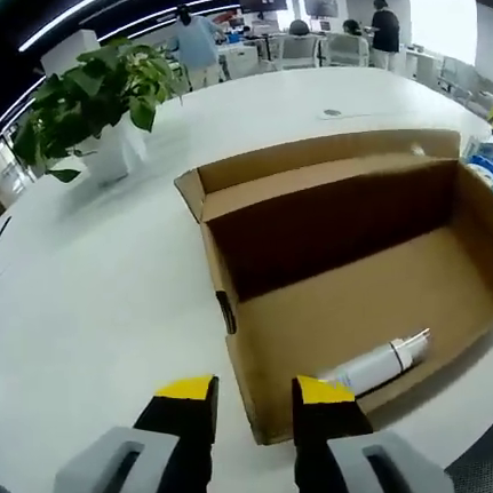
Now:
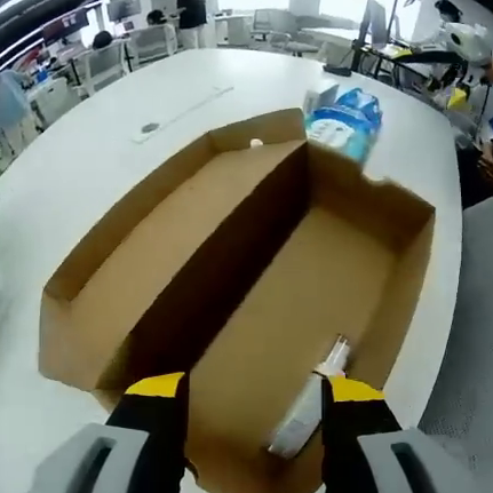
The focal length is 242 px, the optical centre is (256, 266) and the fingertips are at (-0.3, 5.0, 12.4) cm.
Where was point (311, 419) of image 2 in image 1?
[361, 382]
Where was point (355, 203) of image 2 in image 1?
[478, 230]
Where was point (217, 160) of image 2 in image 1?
[382, 153]
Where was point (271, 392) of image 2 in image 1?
[331, 348]
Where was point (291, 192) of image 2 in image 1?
[433, 202]
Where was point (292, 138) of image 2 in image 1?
[447, 156]
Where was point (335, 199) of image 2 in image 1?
[465, 225]
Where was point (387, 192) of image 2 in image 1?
out of view
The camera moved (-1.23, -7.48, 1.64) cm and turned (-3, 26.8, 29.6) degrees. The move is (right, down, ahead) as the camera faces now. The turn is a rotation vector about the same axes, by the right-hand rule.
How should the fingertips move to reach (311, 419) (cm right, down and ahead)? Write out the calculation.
Match in image 1: (361, 382)
Lens distortion: too large to triangulate
Estimated depth ≈ 16.2 cm
Right of the camera ≈ 4.4 cm
Down from the camera ≈ 12.3 cm
From the fingertips = (right, down, depth) - fingertips = (4.4, 12.3, 16.2) - (-0.3, 5.0, 12.4) = (4.7, 7.3, 3.8) cm
Is that point where the fingertips would close? no
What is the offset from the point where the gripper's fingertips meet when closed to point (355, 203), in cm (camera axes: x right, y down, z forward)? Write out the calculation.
Match in image 1: (478, 230)
Lens distortion: too large to triangulate
Estimated depth ≈ 24.7 cm
Right of the camera ≈ 11.0 cm
Down from the camera ≈ -7.0 cm
From the fingertips = (right, down, depth) - fingertips = (11.0, -7.0, 24.7) - (-0.3, 5.0, 12.4) = (11.3, -12.0, 12.3) cm
Is that point where the fingertips would close? no
